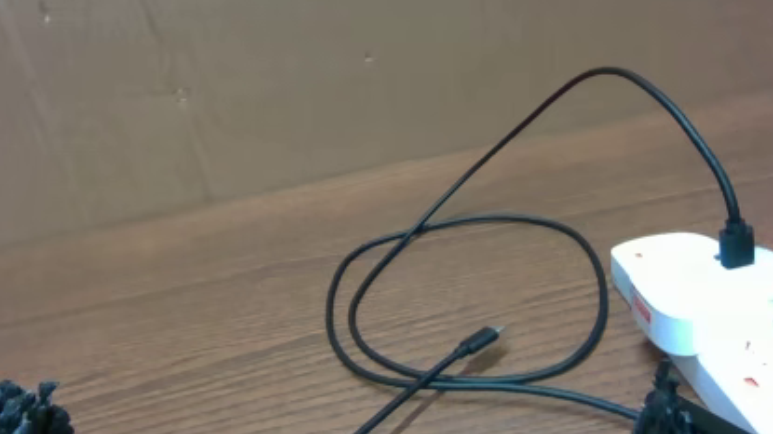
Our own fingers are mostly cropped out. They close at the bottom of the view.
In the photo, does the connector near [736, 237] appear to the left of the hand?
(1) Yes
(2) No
(2)
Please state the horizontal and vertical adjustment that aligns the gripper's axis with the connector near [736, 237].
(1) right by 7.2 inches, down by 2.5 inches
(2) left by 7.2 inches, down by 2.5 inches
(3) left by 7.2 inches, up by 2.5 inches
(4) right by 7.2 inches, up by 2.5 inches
(1)
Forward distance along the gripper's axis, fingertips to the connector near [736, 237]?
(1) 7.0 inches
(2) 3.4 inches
(1)
